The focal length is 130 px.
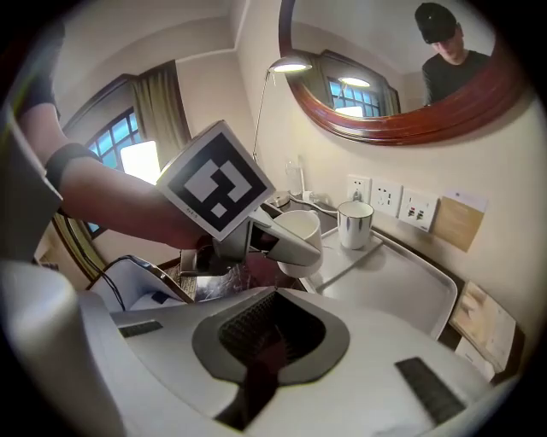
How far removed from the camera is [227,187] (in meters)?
0.102

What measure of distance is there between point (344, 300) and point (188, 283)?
161.2 centimetres

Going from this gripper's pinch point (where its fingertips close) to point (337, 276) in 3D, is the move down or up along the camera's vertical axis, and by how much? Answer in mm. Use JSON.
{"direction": "down", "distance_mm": 59}

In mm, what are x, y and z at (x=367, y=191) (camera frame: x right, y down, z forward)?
(282, -90, 343)

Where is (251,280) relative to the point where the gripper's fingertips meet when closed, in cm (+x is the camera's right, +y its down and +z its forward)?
(-5.1, 9.3, 18.9)

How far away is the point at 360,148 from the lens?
0.312 meters

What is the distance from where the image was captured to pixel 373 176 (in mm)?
307

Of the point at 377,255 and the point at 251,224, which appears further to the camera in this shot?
the point at 377,255

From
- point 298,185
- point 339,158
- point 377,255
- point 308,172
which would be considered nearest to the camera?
point 377,255

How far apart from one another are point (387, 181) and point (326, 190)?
0.284m

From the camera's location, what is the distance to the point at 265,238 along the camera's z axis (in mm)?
138

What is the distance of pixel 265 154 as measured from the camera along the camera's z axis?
112.3cm

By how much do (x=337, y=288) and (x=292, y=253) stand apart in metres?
0.149

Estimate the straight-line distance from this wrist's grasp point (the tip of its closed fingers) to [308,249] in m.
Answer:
0.066

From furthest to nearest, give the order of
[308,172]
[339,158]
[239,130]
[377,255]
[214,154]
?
[239,130]
[308,172]
[339,158]
[377,255]
[214,154]

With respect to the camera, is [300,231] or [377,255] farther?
[377,255]

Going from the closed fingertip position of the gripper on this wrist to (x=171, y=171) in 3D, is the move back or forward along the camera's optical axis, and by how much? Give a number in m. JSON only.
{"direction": "back", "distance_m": 0.022}

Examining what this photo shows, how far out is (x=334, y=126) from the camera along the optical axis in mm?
332

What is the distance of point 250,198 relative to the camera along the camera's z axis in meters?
0.110

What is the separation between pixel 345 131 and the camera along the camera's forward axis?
306mm

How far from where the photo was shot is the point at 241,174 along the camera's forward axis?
0.102m

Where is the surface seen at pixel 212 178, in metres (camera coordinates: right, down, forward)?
(-0.052, -0.035, 0.097)

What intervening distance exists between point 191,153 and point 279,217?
0.533ft

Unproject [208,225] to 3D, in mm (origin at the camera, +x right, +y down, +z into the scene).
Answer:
(-60, 4, 106)

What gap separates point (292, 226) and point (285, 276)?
0.449 ft

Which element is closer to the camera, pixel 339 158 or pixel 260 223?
pixel 260 223
